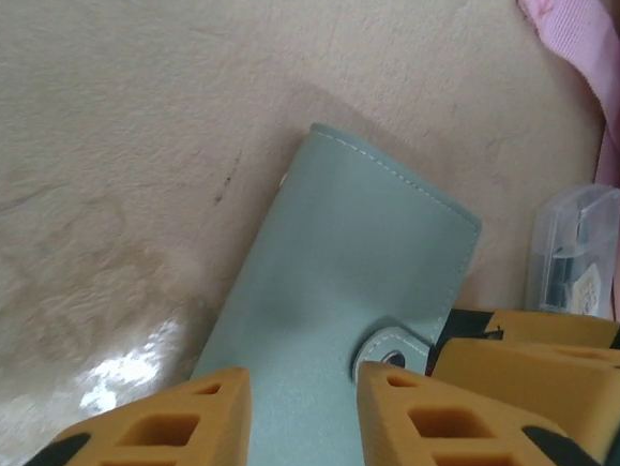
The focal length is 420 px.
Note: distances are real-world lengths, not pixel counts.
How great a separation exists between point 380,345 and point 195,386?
0.06 m

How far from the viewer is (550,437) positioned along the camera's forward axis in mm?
62

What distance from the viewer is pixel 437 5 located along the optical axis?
0.422 ft

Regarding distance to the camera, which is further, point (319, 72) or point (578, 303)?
point (578, 303)

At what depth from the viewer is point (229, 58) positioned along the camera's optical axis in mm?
100

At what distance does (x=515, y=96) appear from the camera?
159 mm

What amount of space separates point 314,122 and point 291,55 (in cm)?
1.8

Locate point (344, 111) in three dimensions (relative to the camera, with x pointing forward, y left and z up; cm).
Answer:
(12.0, -1.0, 3.5)

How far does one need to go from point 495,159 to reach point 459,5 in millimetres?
57

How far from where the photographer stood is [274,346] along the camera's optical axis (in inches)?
4.15

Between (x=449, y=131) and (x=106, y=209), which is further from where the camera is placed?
(x=449, y=131)

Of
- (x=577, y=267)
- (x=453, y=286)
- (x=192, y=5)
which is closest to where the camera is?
(x=192, y=5)

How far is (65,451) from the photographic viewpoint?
0.06 m

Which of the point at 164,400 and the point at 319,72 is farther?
the point at 319,72

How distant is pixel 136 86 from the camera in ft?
0.30

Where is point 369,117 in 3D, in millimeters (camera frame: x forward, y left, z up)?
(126, -18, 35)

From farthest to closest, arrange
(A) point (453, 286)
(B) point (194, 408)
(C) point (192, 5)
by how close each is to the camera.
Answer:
(A) point (453, 286) → (C) point (192, 5) → (B) point (194, 408)

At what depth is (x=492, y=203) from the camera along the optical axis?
0.547ft

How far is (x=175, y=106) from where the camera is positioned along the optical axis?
0.10 m

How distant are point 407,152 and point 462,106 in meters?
0.03

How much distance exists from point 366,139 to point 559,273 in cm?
12.0

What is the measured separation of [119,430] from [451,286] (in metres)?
0.10

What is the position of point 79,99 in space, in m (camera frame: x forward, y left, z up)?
(0.085, 0.048, 0.028)
